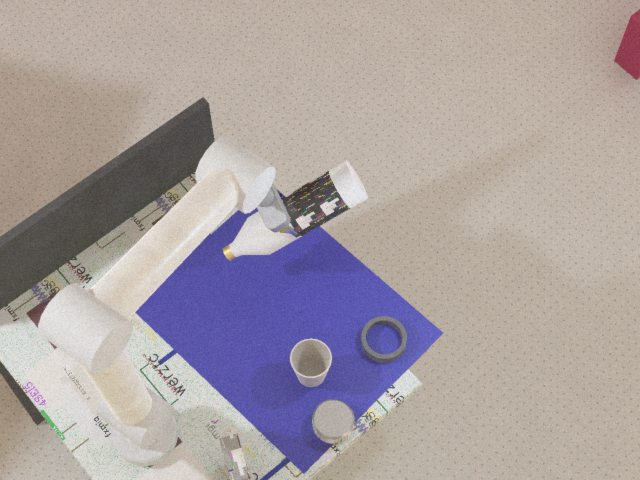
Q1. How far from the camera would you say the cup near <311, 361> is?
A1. 2.51 m

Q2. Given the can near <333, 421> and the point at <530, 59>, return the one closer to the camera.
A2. the can near <333, 421>

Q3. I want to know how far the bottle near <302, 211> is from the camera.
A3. 2.41 m

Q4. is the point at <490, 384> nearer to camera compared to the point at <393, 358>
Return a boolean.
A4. false

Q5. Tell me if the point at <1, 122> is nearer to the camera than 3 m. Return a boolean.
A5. false

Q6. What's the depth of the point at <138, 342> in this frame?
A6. 2.54 m

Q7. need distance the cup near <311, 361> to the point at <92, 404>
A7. 0.46 m

